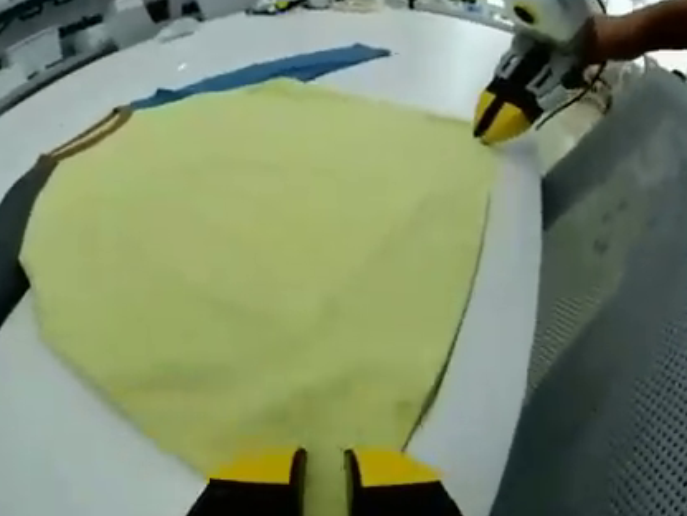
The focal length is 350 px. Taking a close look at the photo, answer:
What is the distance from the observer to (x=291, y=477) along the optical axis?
0.271ft

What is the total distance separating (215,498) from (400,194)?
0.21 meters

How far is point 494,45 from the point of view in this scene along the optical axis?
871 mm

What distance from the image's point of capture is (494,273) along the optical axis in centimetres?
19.2

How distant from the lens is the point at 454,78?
18.90 inches

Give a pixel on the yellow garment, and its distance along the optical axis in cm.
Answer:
(266, 245), 19.1 cm

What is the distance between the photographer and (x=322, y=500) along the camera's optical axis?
0.346ft

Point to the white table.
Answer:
(33, 475)

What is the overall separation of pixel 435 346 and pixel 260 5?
56.98 inches

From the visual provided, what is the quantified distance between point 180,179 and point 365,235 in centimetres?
14.6

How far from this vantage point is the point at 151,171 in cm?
24.7

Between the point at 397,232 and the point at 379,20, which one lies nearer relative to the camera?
the point at 397,232

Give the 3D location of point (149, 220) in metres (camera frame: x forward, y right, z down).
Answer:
(0.204, -0.126, -0.027)

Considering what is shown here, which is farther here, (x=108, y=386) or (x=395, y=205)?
(x=395, y=205)

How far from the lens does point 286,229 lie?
20.3 centimetres

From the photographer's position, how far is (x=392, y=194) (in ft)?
0.77

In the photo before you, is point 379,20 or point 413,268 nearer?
point 413,268

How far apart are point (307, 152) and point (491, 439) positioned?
0.23 metres

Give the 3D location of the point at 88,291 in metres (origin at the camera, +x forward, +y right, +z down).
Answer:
(0.159, -0.143, 0.016)
